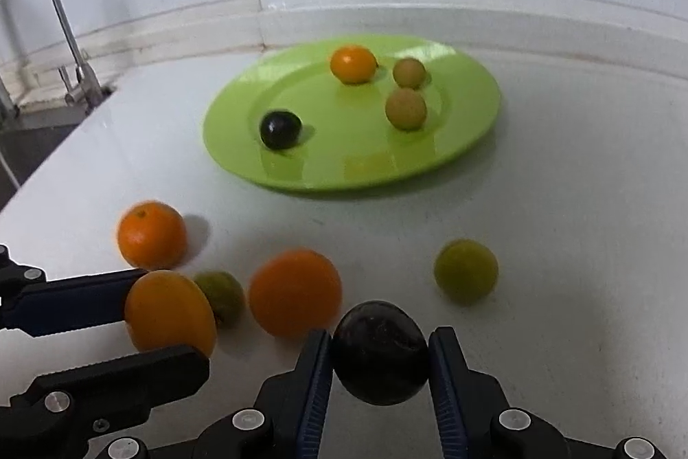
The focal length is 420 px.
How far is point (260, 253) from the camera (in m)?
0.23
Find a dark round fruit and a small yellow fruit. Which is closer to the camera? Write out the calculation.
Dark round fruit: pixel (379, 350), depth ~ 11.0 cm
Small yellow fruit: pixel (406, 108), depth ~ 26.9 cm
Comparison: 11.0 < 26.9
Closer: dark round fruit
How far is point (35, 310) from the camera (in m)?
0.10
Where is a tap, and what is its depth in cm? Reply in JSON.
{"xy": [89, 93], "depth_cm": 41.4}
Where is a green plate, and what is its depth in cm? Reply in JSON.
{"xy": [348, 146], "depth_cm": 27.9}
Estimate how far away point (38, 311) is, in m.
0.11
